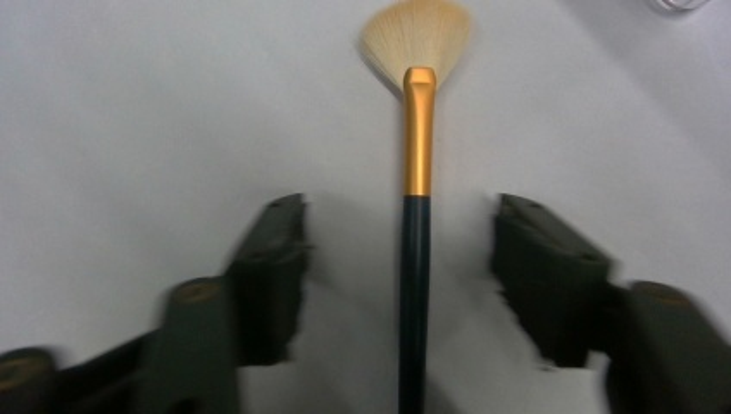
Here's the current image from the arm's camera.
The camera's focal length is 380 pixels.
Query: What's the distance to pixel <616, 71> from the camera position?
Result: approx. 10.9 cm
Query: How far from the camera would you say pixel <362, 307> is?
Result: approx. 10.8 cm
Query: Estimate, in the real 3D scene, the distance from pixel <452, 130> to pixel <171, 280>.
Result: approx. 9.3 cm
